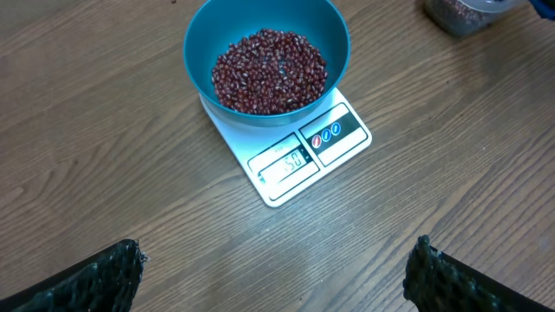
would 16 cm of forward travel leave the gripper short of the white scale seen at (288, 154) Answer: Yes
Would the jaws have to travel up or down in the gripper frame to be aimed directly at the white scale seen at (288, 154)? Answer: Down
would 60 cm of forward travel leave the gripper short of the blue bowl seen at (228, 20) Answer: No
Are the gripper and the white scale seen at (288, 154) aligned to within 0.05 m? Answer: No
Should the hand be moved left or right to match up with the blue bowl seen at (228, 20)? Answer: Left
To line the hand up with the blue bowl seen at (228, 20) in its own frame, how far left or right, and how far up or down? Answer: 5.9 cm left / 7.1 cm up
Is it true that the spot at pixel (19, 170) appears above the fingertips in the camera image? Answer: Yes
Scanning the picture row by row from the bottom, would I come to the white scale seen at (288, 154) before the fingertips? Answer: No
